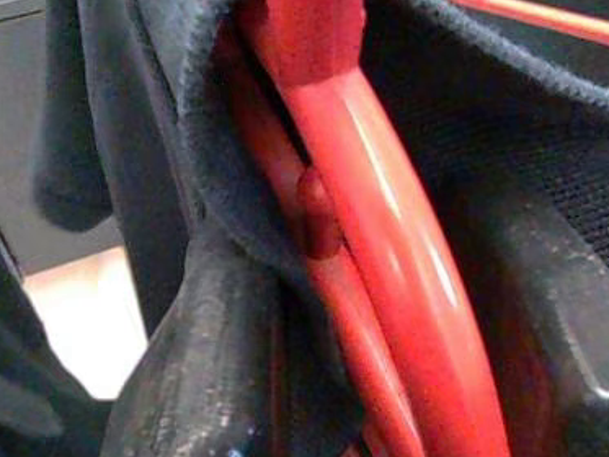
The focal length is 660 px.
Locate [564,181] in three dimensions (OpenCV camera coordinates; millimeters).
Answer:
(35, -6, 88)

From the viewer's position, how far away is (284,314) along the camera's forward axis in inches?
2.89

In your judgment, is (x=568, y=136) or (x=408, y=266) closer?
(x=408, y=266)

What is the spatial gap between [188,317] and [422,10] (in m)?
0.041

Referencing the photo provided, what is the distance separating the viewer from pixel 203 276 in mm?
71

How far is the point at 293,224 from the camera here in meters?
0.073

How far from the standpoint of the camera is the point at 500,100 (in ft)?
0.274

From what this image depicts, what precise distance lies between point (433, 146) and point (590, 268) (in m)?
0.030

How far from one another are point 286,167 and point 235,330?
0.020m

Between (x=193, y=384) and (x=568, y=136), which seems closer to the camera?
(x=193, y=384)

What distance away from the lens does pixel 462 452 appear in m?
0.059

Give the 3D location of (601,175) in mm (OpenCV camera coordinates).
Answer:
(40, -7, 89)

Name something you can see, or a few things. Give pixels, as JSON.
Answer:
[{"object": "red hanger", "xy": [356, 250]}]

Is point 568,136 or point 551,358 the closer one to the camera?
point 551,358

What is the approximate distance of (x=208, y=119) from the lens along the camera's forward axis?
0.068 meters

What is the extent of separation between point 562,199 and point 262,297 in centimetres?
4.6

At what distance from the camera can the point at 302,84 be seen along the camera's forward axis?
6.1cm

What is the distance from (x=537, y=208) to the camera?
78 mm
